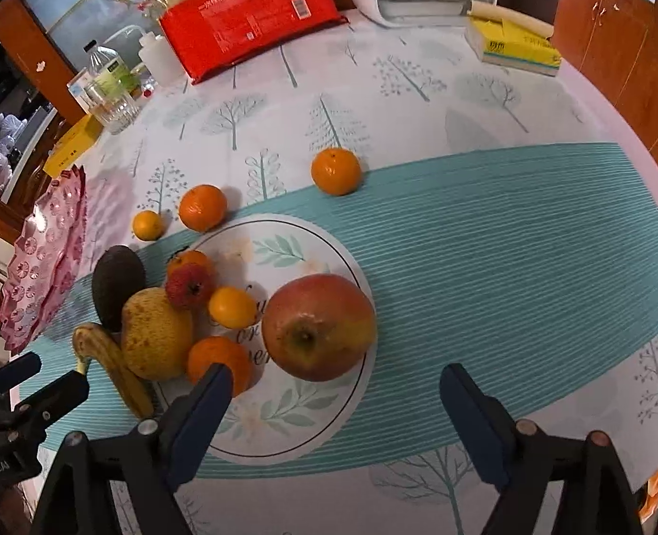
1. The point at (x=289, y=308) — depth? No need to be exact.
around 16 cm
2. Which one is less deep in the scene, the point at (x=298, y=363) or the point at (x=117, y=158)?
the point at (x=298, y=363)
3. How far into the scene is the point at (x=545, y=420), counting from the camera? No need to be exact.
around 15 cm
4. Along the viewing direction, how far away is the point at (x=189, y=262)? No need to be exact.
around 21 cm
5. Tell me the distance from the camera to the point at (x=393, y=272). No need to be exact.
around 22 cm
